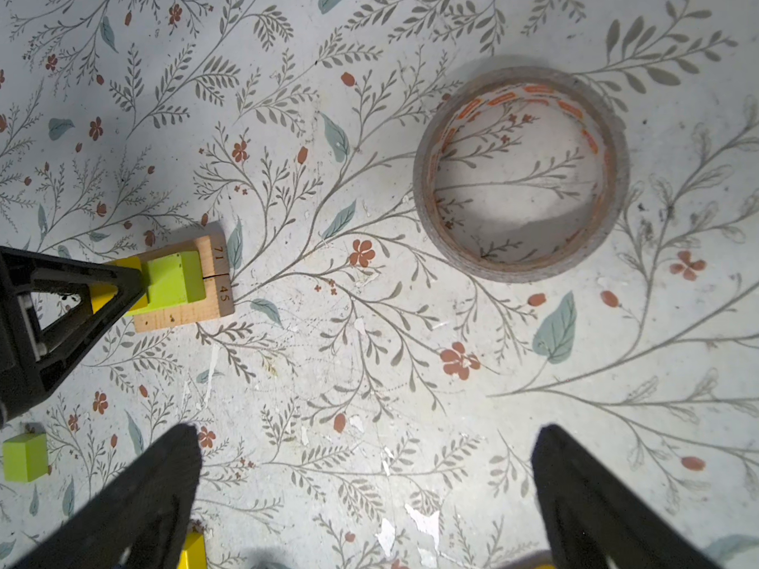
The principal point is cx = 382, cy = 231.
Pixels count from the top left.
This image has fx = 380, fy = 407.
### what's the x/y/z offset of the tape roll from the fingertips in m? camera axes: x right, y down, z forward
(0.078, -0.111, 0.075)

